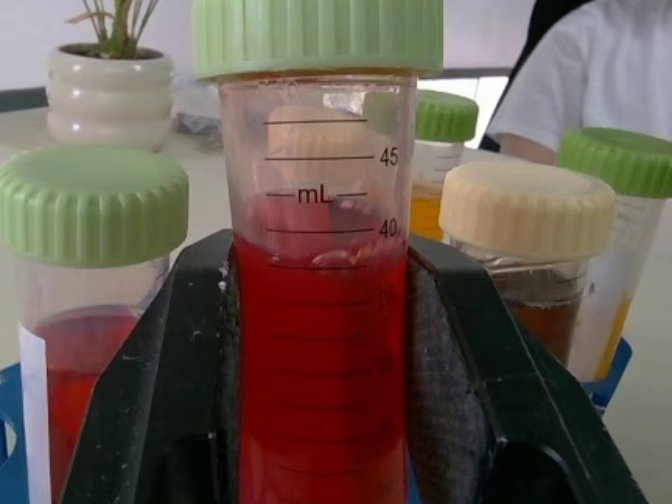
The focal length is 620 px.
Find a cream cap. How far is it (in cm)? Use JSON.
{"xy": [531, 210], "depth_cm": 12.7}
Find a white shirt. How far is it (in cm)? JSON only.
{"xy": [638, 63], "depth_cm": 82.1}
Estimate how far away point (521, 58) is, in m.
0.96
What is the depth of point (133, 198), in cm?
10.5
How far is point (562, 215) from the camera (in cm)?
12.7
